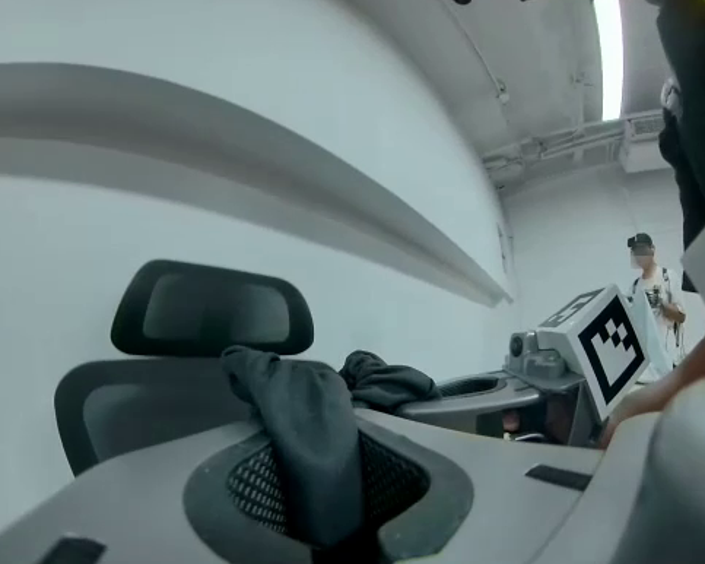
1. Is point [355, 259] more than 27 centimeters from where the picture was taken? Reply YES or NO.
YES
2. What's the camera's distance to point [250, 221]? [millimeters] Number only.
447
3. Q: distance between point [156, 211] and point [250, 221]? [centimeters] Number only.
19.3
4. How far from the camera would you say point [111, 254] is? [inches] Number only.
9.3
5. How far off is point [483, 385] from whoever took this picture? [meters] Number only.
0.187
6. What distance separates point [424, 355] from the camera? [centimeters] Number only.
91.3
